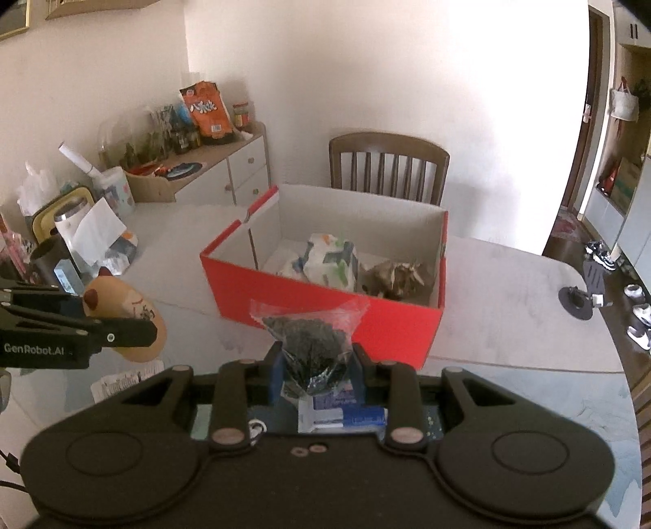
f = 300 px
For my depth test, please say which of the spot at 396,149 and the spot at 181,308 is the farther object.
The spot at 396,149.
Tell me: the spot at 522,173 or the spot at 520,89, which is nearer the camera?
The spot at 520,89.
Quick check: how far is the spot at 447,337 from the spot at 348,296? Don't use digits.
One hundred seventy-five millimetres.
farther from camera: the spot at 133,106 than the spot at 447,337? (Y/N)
Y.
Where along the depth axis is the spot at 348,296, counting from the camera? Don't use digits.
Two hundred eighty-six millimetres.
